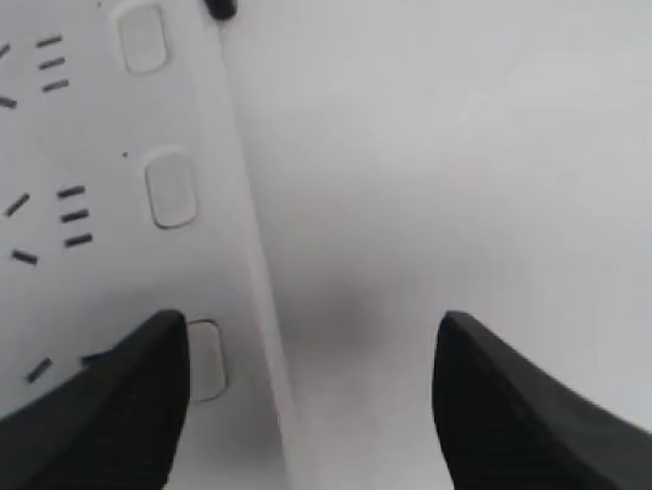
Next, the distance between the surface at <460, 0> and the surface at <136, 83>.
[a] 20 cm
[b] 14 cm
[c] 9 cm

[c] 9 cm

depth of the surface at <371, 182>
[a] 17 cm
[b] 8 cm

[a] 17 cm

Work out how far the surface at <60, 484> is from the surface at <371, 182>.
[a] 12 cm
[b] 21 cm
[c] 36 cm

[a] 12 cm

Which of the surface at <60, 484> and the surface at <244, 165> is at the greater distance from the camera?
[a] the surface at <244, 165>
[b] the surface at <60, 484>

[a] the surface at <244, 165>

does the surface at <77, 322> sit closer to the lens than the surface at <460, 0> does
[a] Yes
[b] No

[a] Yes

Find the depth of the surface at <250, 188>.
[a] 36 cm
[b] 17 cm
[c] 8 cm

[b] 17 cm

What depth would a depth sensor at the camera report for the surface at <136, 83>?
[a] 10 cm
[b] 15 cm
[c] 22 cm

[b] 15 cm

